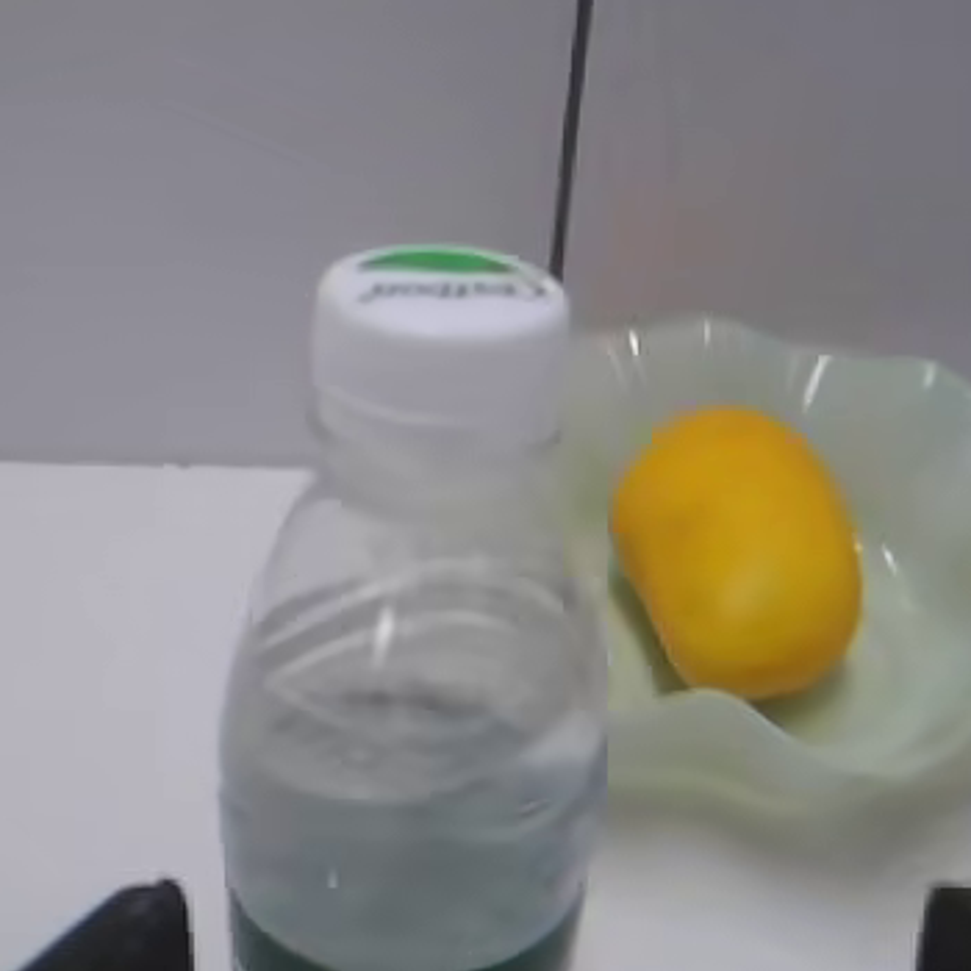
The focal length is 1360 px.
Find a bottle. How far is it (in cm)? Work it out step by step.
Location: (417, 681)
Endpoints: (223, 746), (603, 746)
Apparent size = 603 − 223 = 380 px
Actual size ≈ 5.5 cm
Depth = focal length × actual size / apparent size = 1360 × 5.5 / 380 = 19.7 cm
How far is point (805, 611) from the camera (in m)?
0.34
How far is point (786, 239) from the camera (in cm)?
43.3
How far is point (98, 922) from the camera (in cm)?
10.8
